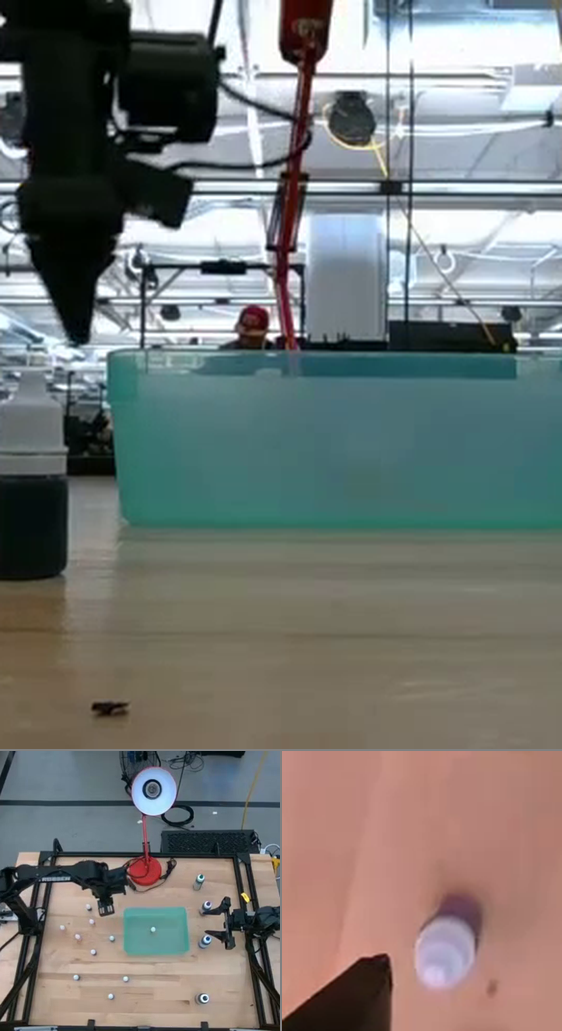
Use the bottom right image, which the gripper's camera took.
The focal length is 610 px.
In the real scene, the surface at (455,1030) and the purple-topped bottle near (447,941) are separated by 4.9 cm, point to point.
In this image, the depth of the purple-topped bottle near (447,941) is roughly 19.8 cm.
The distance between the lens and the surface at (330,954) is 22.9 cm.
Measured from the camera, the surface at (322,763) is 20.7 cm away.
The distance between the camera and the surface at (434,818) comes out to 20.8 cm.
